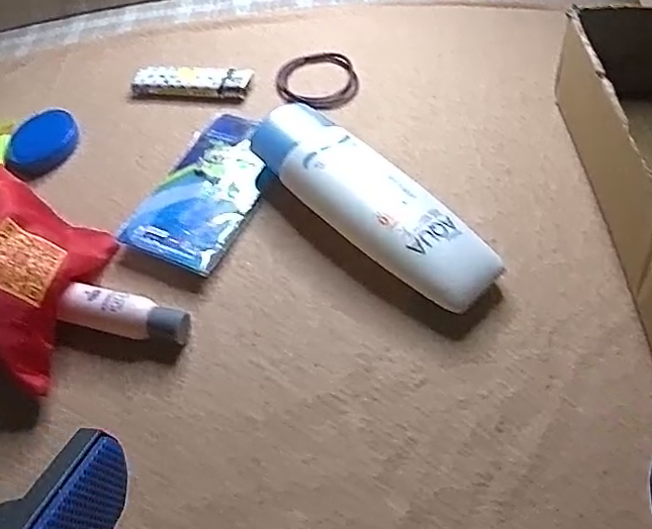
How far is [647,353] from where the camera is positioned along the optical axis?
0.257 m

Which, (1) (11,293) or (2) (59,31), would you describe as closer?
(1) (11,293)

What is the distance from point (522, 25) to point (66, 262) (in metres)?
0.339

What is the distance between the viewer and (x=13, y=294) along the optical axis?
263 mm

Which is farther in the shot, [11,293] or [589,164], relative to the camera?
[589,164]

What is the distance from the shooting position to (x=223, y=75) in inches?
15.27

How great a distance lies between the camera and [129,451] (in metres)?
0.259

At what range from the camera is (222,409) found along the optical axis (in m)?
0.267

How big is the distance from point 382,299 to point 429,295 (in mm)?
25

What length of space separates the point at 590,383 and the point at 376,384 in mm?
95

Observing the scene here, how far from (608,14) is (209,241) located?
255 mm

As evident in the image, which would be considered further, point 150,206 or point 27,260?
point 150,206

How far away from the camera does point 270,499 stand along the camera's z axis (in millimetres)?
242

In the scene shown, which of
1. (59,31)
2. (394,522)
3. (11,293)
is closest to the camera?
(394,522)

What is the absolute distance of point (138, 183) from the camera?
1.158ft

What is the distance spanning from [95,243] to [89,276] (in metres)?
0.019

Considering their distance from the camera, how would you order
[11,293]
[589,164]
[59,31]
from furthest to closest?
[59,31], [589,164], [11,293]

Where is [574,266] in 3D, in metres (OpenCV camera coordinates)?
(0.121, 0.001, 0.289)

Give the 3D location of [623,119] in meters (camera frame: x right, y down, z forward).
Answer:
(0.133, -0.066, 0.253)

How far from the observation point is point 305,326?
0.287m

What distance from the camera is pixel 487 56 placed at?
15.36 inches

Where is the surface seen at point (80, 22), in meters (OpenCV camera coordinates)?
(-0.216, -0.206, 0.482)

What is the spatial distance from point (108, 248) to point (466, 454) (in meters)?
0.207
